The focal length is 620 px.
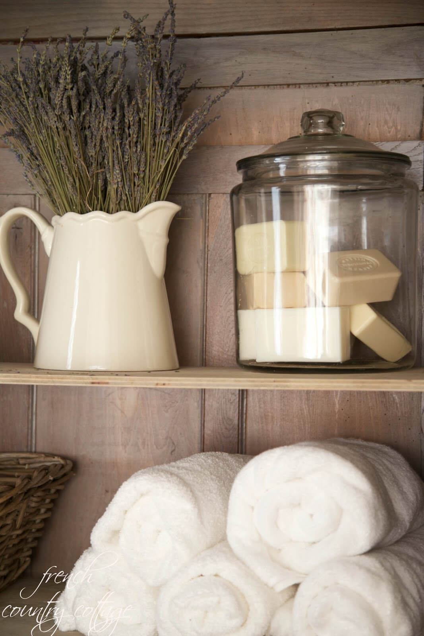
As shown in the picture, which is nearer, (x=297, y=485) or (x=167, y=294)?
(x=297, y=485)

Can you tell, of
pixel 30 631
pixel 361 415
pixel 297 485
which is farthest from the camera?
pixel 361 415

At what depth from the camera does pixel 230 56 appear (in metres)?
1.01

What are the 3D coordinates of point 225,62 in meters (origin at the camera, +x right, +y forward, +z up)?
(0.02, 1.01, 0.42)

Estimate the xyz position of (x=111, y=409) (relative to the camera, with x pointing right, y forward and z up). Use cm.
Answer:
(-16, 100, -15)

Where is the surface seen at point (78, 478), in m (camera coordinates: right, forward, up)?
(-0.22, 1.00, -0.26)

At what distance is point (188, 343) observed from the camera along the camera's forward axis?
3.27 feet

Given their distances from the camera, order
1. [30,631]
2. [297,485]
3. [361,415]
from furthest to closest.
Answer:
[361,415] → [30,631] → [297,485]

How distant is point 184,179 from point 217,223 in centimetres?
9

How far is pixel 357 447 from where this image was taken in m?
0.79

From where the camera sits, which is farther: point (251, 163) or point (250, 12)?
point (250, 12)

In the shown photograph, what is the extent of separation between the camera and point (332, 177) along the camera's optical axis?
0.81 m

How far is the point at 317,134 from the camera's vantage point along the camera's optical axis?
852 millimetres

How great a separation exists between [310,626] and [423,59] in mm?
827

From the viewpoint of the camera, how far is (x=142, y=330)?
0.82 m

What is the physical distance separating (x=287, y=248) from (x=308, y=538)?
13.8 inches

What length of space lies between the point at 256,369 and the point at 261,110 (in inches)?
17.6

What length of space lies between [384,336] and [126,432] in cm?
45

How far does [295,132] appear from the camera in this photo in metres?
1.00

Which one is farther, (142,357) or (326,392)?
(326,392)

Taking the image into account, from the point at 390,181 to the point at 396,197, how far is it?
1.0 inches

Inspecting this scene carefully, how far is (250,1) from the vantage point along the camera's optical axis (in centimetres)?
101

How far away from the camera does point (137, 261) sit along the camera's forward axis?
2.72 ft
